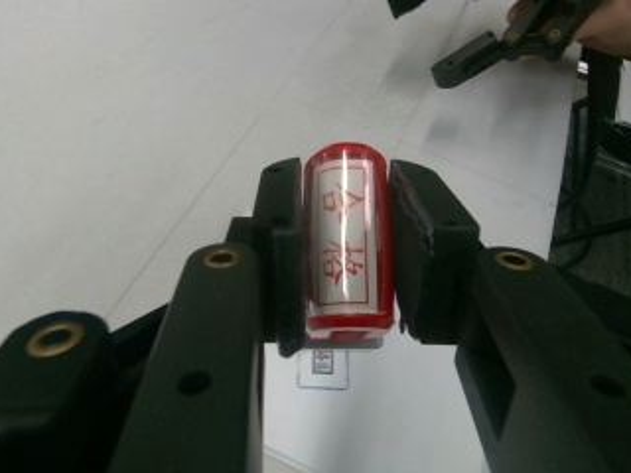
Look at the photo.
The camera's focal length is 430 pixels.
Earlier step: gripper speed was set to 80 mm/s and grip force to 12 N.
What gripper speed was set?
80 mm/s
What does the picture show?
A black gripper holds a small red cylindrical object with a white label above a white surface, with part of a hand and another black gripper at the upper right.
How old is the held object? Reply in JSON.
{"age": null, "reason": "cannot be told from the photo"}
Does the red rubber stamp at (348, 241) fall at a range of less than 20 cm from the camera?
Yes
